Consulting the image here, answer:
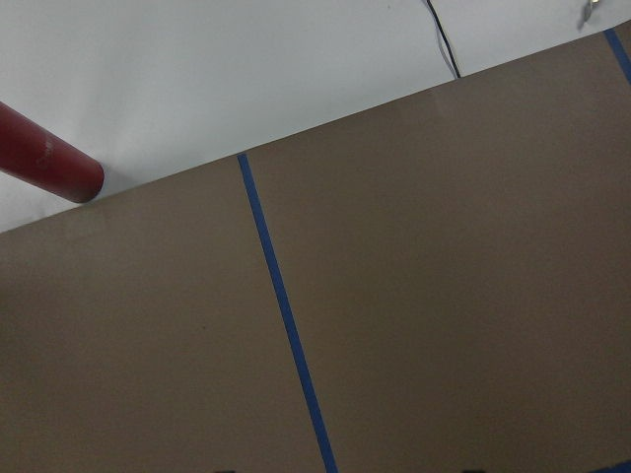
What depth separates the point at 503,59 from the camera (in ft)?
1.638

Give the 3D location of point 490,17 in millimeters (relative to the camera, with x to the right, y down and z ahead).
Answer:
(196, -250, 514)

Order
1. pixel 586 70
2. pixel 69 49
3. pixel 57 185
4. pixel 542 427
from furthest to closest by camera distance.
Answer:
1. pixel 69 49
2. pixel 57 185
3. pixel 586 70
4. pixel 542 427

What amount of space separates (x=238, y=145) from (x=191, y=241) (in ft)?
0.423

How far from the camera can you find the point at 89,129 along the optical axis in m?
0.574

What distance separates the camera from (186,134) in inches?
21.60

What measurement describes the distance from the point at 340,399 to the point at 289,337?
7.5cm

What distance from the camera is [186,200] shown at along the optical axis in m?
0.493

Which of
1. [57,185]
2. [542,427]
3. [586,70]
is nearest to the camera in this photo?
[542,427]

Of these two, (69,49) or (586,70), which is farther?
(69,49)

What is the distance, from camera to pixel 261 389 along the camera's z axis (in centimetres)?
43.8

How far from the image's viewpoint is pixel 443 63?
0.512 meters

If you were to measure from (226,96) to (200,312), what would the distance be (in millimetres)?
262

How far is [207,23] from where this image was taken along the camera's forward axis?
58.1 cm

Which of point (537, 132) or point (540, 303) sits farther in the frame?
point (537, 132)

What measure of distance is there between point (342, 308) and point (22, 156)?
0.347 m

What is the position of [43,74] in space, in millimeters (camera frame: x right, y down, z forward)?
(-361, -219, 607)

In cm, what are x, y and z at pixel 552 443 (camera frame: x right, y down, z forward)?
(20.2, 17.5, 39.0)

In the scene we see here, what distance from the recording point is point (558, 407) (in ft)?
1.296

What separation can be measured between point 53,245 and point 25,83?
10.05 inches

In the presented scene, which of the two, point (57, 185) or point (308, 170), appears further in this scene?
point (57, 185)

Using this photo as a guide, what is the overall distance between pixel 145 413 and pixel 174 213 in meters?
0.205

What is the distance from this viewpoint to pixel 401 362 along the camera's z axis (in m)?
0.423
